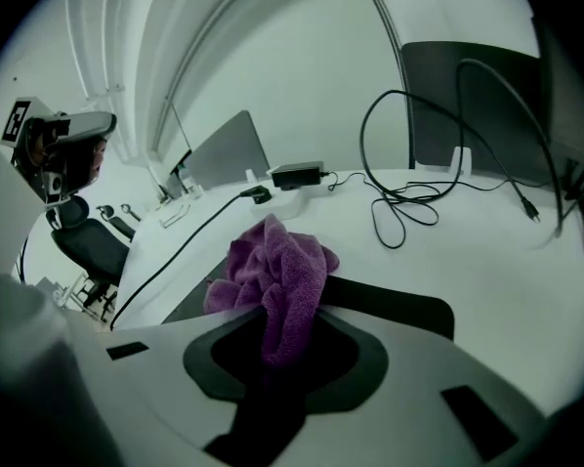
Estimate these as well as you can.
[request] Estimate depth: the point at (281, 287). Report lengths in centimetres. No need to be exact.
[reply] Somewhere near 10 centimetres.
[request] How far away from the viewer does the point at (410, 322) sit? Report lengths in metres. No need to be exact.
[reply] Roughly 0.08 metres from the viewpoint.
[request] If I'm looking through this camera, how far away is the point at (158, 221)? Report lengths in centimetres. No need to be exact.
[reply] I'd say 73 centimetres.
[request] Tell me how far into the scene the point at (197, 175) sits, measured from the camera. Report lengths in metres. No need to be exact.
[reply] Estimated at 0.83 metres.
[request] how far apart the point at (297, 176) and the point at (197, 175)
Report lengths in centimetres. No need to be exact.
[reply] roughly 90 centimetres
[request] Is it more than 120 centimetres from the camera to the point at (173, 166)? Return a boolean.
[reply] True
